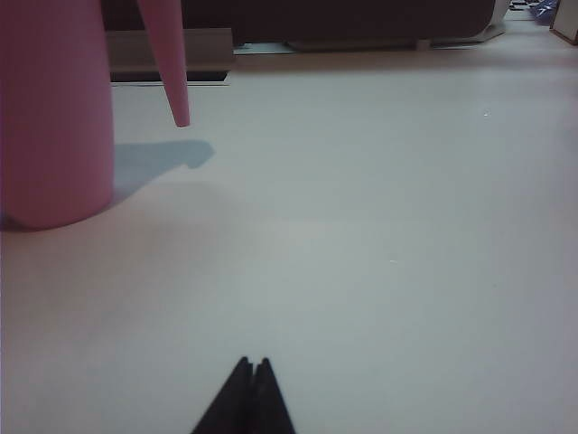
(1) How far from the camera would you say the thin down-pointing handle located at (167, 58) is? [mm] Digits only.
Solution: 312
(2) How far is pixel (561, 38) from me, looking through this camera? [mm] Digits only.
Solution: 758
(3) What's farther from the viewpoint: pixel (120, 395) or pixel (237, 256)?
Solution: pixel (237, 256)
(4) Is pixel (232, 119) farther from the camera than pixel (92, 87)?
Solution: yep
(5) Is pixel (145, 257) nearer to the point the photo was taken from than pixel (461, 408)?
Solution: nope
